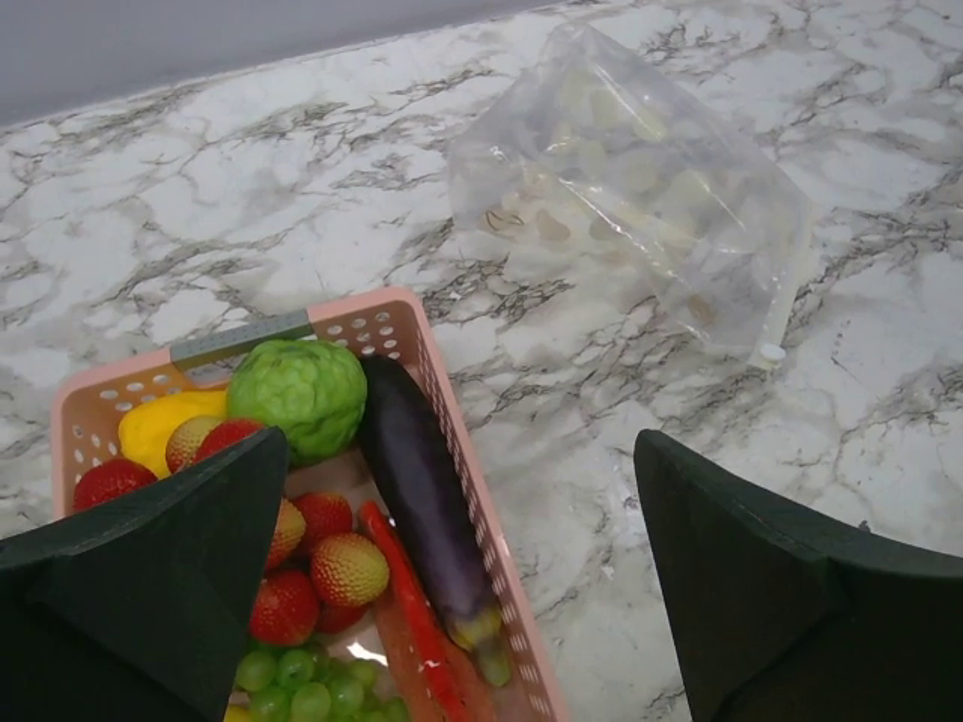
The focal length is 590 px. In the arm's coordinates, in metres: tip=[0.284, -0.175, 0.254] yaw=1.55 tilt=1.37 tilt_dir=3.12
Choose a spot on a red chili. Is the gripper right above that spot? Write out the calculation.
Red chili: pixel (410, 603)
Going straight down, the gripper lands at: (465, 572)
Error right in the image ≈ -0.028 m
Error up in the image ≈ -0.018 m
Image right, in the arm's axes = (cos(yaw), sin(yaw)) = (cos(1.55), sin(1.55)) = (0.021, 1.000)
Image up, in the arm's axes = (-sin(yaw), cos(yaw)) = (-1.000, 0.021)
Move = error right * image right + error up * image up = -0.028 * (0.021, 1.000) + (-0.018) * (-1.000, 0.021) = (0.017, -0.028) m
Goal = tip + move = (0.284, -0.175) + (0.017, -0.028) = (0.301, -0.203) m
Length of the move = sqrt(0.017^2 + (-0.028)^2) = 0.033 m
Lined up (within 0.02 m)? 0.033 >= 0.02, so no
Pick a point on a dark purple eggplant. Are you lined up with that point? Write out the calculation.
Dark purple eggplant: pixel (423, 498)
Going straight down, the gripper lands at: (465, 572)
Error right in the image ≈ -0.025 m
Error up in the image ≈ 0.040 m
Image right, in the arm's axes = (cos(yaw), sin(yaw)) = (cos(1.55), sin(1.55)) = (0.021, 1.000)
Image up, in the arm's axes = (-sin(yaw), cos(yaw)) = (-1.000, 0.021)
Move = error right * image right + error up * image up = -0.025 * (0.021, 1.000) + 0.040 * (-1.000, 0.021) = (-0.041, -0.024) m
Goal = tip + move = (0.284, -0.175) + (-0.041, -0.024) = (0.243, -0.199) m
Length of the move = sqrt((-0.041)^2 + (-0.024)^2) = 0.048 m
Lined up (within 0.02 m)? 0.048 >= 0.02, so no
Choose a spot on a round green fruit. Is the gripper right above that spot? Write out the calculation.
Round green fruit: pixel (298, 394)
Going straight down, the gripper lands at: (465, 572)
Error right in the image ≈ -0.087 m
Error up in the image ≈ 0.078 m
Image right, in the arm's axes = (cos(yaw), sin(yaw)) = (cos(1.55), sin(1.55)) = (0.021, 1.000)
Image up, in the arm's axes = (-sin(yaw), cos(yaw)) = (-1.000, 0.021)
Move = error right * image right + error up * image up = -0.087 * (0.021, 1.000) + 0.078 * (-1.000, 0.021) = (-0.080, -0.085) m
Goal = tip + move = (0.284, -0.175) + (-0.080, -0.085) = (0.204, -0.260) m
Length of the move = sqrt((-0.080)^2 + (-0.085)^2) = 0.117 m
Lined up (within 0.02 m)? 0.117 >= 0.02, so no
